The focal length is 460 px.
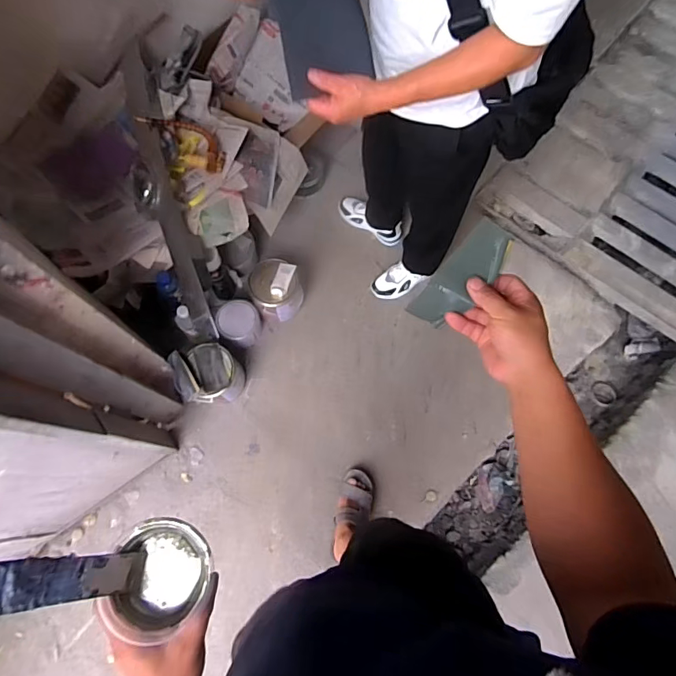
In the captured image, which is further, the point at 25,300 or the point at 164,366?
the point at 164,366

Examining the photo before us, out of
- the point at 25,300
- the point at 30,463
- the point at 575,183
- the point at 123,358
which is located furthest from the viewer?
the point at 575,183

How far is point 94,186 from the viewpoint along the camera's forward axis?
4.049 feet

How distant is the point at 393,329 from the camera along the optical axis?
1.562 m

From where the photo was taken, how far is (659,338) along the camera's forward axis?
5.917ft

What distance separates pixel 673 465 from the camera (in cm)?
143.6

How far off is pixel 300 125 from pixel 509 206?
2.776ft

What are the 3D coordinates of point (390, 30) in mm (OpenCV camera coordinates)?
(86, -505, 751)

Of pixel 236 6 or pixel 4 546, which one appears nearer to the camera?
pixel 4 546

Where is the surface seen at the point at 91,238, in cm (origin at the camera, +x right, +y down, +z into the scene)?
(-66.1, -26.7, 122.3)

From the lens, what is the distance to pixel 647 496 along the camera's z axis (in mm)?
1419

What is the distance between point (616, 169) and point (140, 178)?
177.1 centimetres

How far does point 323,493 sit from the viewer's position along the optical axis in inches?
55.31

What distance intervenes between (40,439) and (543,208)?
1.728m

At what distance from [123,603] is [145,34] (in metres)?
1.537

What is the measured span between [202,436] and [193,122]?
939mm

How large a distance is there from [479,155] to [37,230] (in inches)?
41.32

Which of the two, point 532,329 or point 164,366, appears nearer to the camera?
point 532,329

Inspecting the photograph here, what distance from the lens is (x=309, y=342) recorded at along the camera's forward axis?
5.040 feet

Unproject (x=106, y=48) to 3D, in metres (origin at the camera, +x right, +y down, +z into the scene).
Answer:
(-0.663, -0.826, 1.303)

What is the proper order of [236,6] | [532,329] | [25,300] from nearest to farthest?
[532,329]
[25,300]
[236,6]

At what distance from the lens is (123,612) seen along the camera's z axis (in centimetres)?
37.8

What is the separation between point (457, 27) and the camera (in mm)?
688
